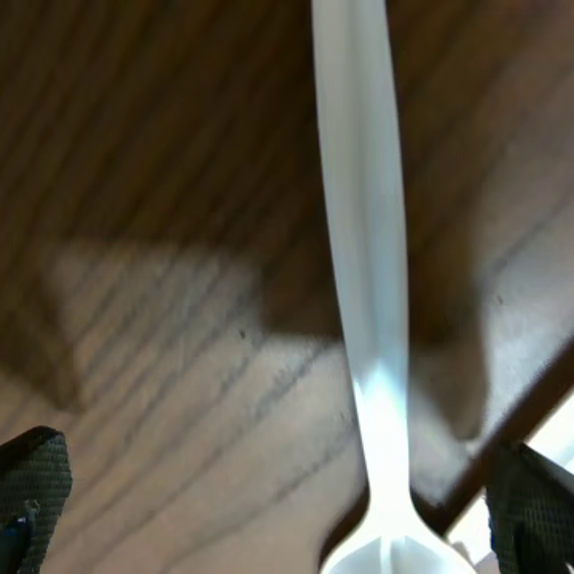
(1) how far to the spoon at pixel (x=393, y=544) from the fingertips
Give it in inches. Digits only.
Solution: 1.4
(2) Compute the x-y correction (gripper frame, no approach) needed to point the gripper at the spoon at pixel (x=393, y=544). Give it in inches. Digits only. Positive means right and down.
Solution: [1.0, 1.0]
